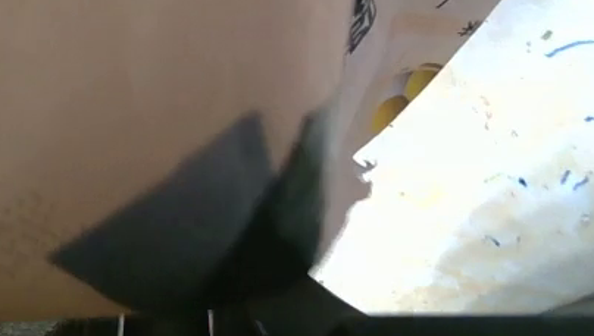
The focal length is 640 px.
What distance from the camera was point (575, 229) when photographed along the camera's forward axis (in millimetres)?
255

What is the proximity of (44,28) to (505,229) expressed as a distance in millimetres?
233

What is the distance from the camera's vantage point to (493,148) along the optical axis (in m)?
0.241

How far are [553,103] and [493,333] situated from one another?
0.201 m

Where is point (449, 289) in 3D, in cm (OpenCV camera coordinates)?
(6.5, 5.3, 30.0)

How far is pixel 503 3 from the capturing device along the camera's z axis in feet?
0.665

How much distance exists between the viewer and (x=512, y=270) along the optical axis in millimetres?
281

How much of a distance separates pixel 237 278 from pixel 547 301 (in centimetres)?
22.9

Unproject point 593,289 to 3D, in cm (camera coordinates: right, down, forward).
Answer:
(11.3, 4.6, 27.3)

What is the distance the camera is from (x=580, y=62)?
0.687ft

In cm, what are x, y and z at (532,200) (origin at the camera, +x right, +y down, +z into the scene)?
(8.5, 1.1, 25.2)

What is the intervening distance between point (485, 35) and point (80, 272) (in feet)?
0.559

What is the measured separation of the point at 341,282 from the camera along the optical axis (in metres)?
0.321

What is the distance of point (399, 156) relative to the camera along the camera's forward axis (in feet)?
0.841

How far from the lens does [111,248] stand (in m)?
0.075

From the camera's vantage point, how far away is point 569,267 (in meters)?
0.269

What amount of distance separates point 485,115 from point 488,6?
43 millimetres
